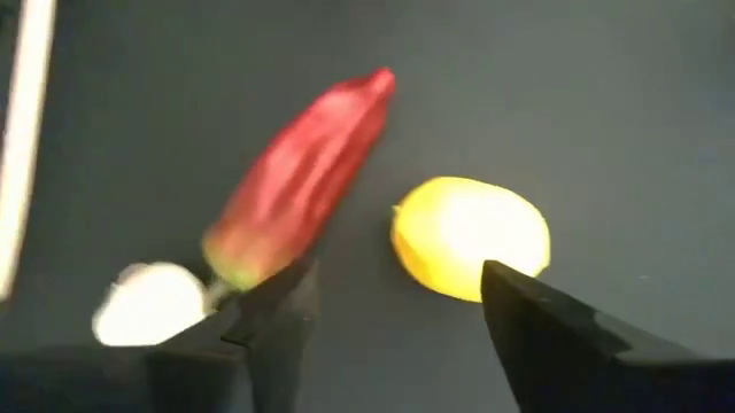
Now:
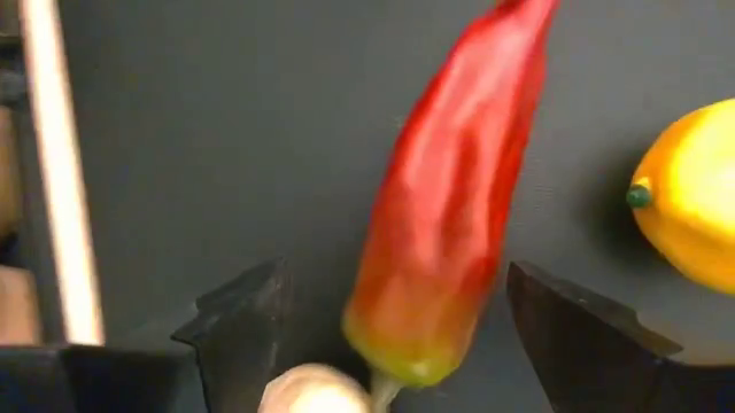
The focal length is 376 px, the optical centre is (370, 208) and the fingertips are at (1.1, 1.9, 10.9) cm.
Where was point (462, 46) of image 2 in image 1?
[323, 97]
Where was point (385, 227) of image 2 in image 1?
[247, 186]
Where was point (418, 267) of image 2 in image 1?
[257, 216]
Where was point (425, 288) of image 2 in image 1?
[257, 229]
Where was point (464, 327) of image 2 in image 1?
[276, 264]
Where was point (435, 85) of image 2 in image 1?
[301, 115]
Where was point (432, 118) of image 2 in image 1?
[294, 133]
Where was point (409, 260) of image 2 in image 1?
[253, 210]
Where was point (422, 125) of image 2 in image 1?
[286, 136]
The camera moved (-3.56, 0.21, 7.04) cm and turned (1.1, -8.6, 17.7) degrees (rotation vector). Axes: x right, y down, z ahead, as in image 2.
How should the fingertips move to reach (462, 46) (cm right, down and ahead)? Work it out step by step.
Same point in image 1: (323, 97)
Lens distortion: small
Without the rotation = (323, 97) rotated by (-1.1, 8.6, -17.7) degrees = (349, 117)
Shift in x = 349 - 462 = -113 px
Pixels from centre = 349 - 370 = -21 px
Depth = (focal length * move right - pixels from centre * move ahead) / shift = (376 * (-3.56) - (-21) * 7.04) / (-113) = (-1338.56 - (-147.84)) / (-113) = -1190.72 / (-113) = 10.5 cm
Right of the camera = (x - centre x) * depth / focal length = (462 - 370) * 10.5 / 376 = 2.6 cm
Down from the camera = (y - centre y) * depth / focal length = (46 - 208) * 10.5 / 376 = -4.5 cm
From the fingertips = (right, down, depth) - fingertips = (2.6, -4.5, 10.5) - (1.1, 1.9, 10.9) = (1.5, -6.4, -0.4) cm
Between the fingers? no
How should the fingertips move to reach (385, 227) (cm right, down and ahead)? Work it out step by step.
Same point in image 1: (247, 186)
Lens distortion: small
Without the rotation = (247, 186) rotated by (-1.1, 8.6, -17.7) degrees = (306, 222)
Shift in x = 306 - 385 = -79 px
Pixels from centre = 306 - 370 = -64 px
Depth = (focal length * move right - pixels from centre * move ahead) / shift = (376 * (-3.56) - (-64) * 7.04) / (-79) = (-1338.56 - (-450.56)) / (-79) = -888 / (-79) = 11.2 cm
Right of the camera = (x - centre x) * depth / focal length = (385 - 370) * 11.2 / 376 = 0.4 cm
Down from the camera = (y - centre y) * depth / focal length = (227 - 208) * 11.2 / 376 = 0.6 cm
From the fingertips = (right, down, depth) - fingertips = (0.4, 0.6, 11.2) - (1.1, 1.9, 10.9) = (-0.7, -1.3, 0.3) cm
Between the fingers? maybe
